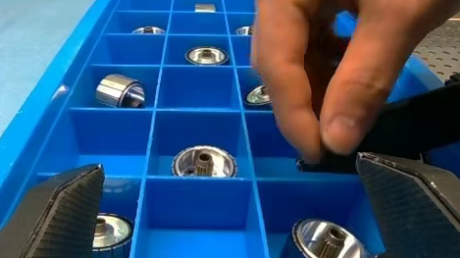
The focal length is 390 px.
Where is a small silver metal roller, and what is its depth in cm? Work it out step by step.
Pixel: (117, 91)
Edge pixels: (95, 91), (143, 91)
Apparent size = 143 - 95 = 48 px
Physical size: about 3.2 cm
Distance = focal length * physical size / apparent size = 390 * 3.2 / 48 = 26.0 cm
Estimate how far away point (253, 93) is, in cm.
26.7
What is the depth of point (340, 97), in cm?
13.9
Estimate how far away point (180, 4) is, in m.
0.40
